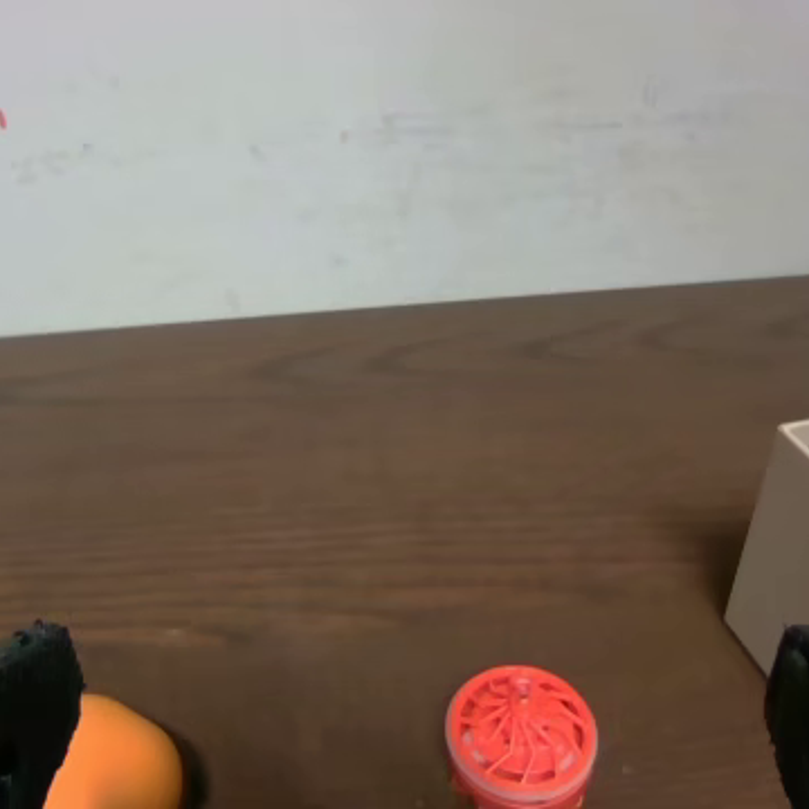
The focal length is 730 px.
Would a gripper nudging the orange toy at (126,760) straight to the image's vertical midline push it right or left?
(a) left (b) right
(b) right
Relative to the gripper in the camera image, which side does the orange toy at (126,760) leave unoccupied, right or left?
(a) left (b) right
(b) right
